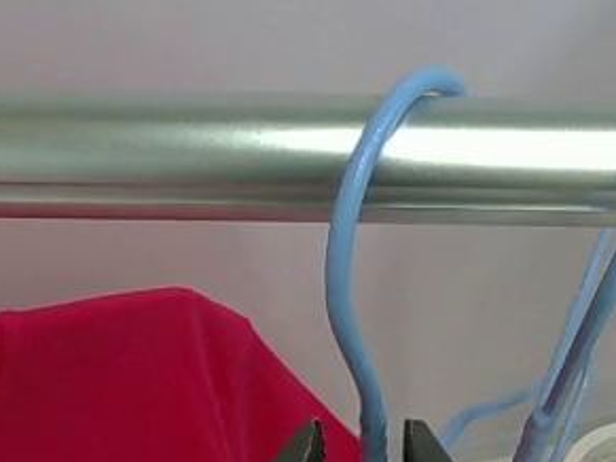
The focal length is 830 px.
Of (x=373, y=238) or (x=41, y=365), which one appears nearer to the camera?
(x=41, y=365)

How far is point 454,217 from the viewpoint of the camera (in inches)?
5.17

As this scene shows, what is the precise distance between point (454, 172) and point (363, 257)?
0.426 metres

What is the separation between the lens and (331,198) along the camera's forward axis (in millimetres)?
129

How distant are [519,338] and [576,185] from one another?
53.3 cm

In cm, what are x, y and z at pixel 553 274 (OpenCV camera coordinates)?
(18.2, 3.2, 60.1)

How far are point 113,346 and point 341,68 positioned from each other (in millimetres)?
225

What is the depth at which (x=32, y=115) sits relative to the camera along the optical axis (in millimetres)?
131

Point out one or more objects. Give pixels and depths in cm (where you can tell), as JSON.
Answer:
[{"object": "rail", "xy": [109, 155], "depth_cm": 12.9}, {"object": "empty blue wire hanger", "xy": [343, 306]}]

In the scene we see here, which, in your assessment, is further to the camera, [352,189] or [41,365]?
[41,365]

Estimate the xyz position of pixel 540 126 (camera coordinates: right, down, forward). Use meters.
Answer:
(0.035, -0.016, 0.126)

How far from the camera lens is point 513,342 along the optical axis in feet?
2.092

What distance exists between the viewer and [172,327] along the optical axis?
33.2cm

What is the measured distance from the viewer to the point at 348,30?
0.456 m

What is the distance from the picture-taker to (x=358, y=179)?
12.4 centimetres

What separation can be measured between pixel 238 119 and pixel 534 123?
4.5 cm

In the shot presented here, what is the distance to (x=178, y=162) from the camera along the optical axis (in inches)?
5.07
